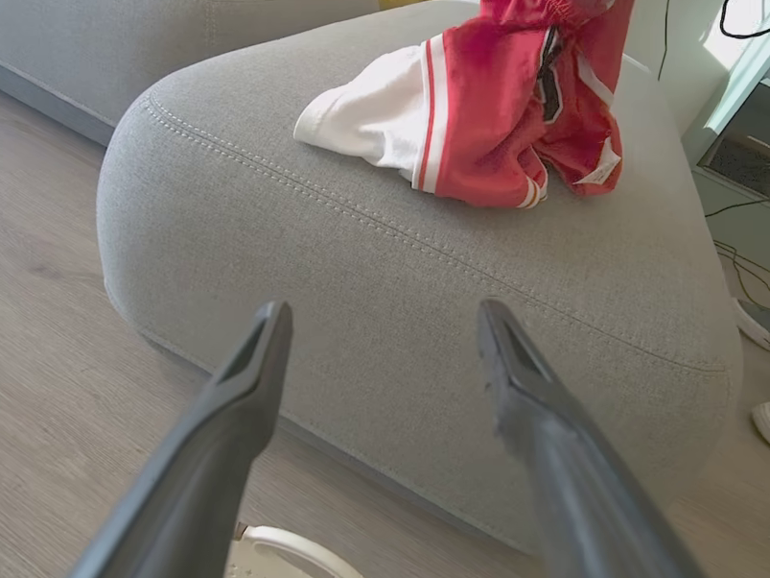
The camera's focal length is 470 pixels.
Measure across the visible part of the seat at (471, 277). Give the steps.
Real size ≈ 52.1 cm
Endpoints: (181, 358), (703, 214)
Apparent size = √((703 - 181)² + (358 - 214)²) = 541 px
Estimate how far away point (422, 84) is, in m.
0.334
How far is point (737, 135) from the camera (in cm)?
121.8
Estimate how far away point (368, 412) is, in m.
0.384
